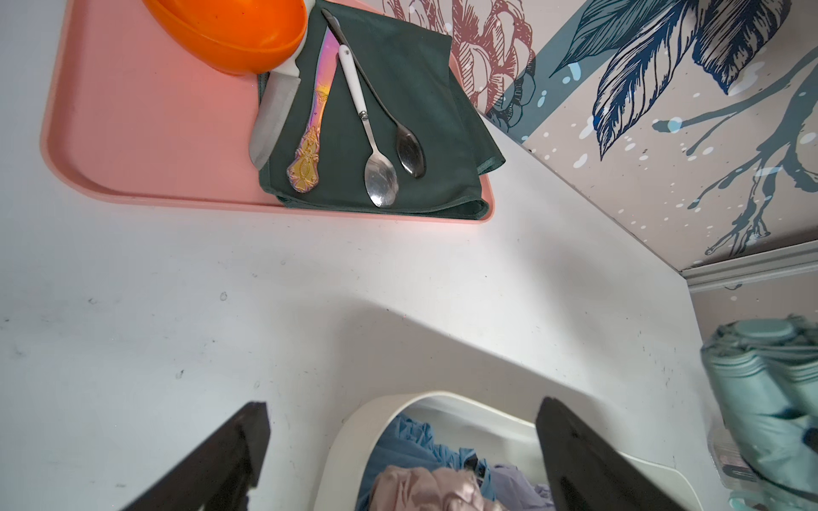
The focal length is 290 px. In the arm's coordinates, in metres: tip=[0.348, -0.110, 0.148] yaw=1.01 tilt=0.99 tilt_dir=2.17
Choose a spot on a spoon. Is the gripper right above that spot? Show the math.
Spoon: pixel (407, 144)
Where the gripper would land: (305, 397)
Offset right in the image: about 0.075 m
Offset up in the image: about 0.231 m
Image right, in the arm's axes = (cos(yaw), sin(yaw)) = (cos(1.01), sin(1.01)) = (0.532, 0.847)
Image up, in the arm's axes = (-sin(yaw), cos(yaw)) = (-0.847, 0.532)
Move = offset right * image right + offset up * image up = 0.075 * (0.532, 0.847) + 0.231 * (-0.847, 0.532) = (-0.156, 0.186) m
Goal = tip + move = (0.348, -0.110) + (-0.156, 0.186) = (0.192, 0.076) m
Length of the move = sqrt((-0.156)^2 + 0.186^2) = 0.243 m
Lined up (within 0.02 m)? 0.243 >= 0.02, so no
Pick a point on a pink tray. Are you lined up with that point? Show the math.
Pink tray: pixel (149, 121)
Where the gripper would land: (305, 397)
Offset right in the image: about -0.131 m
Offset up in the image: about 0.168 m
Image right, in the arm's axes = (cos(yaw), sin(yaw)) = (cos(1.01), sin(1.01)) = (0.532, 0.847)
Image up, in the arm's axes = (-sin(yaw), cos(yaw)) = (-0.847, 0.532)
Move = offset right * image right + offset up * image up = -0.131 * (0.532, 0.847) + 0.168 * (-0.847, 0.532) = (-0.212, -0.022) m
Goal = tip + move = (0.348, -0.110) + (-0.212, -0.022) = (0.136, -0.132) m
Length of the move = sqrt((-0.212)^2 + (-0.022)^2) = 0.213 m
Lined up (within 0.02 m)? 0.213 >= 0.02, so no
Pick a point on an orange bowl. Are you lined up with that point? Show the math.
Orange bowl: pixel (243, 36)
Where the gripper would land: (305, 397)
Offset right in the image: about -0.089 m
Offset up in the image: about 0.251 m
Image right, in the arm's axes = (cos(yaw), sin(yaw)) = (cos(1.01), sin(1.01)) = (0.532, 0.847)
Image up, in the arm's axes = (-sin(yaw), cos(yaw)) = (-0.847, 0.532)
Move = offset right * image right + offset up * image up = -0.089 * (0.532, 0.847) + 0.251 * (-0.847, 0.532) = (-0.260, 0.058) m
Goal = tip + move = (0.348, -0.110) + (-0.260, 0.058) = (0.088, -0.052) m
Length of the move = sqrt((-0.260)^2 + 0.058^2) = 0.266 m
Lined up (within 0.02 m)? 0.266 >= 0.02, so no
